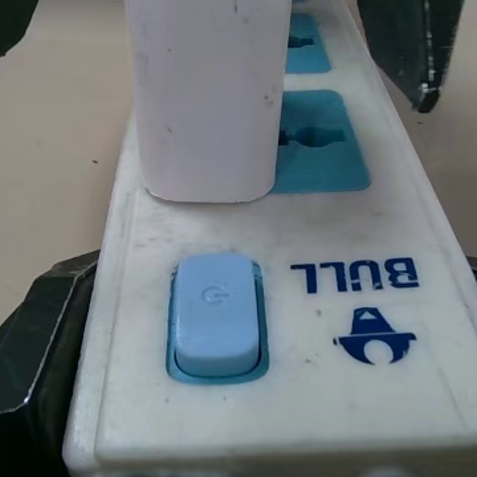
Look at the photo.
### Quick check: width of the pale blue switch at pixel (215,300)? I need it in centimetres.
approximately 1.1 cm

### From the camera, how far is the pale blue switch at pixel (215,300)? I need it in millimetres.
approximately 70 mm

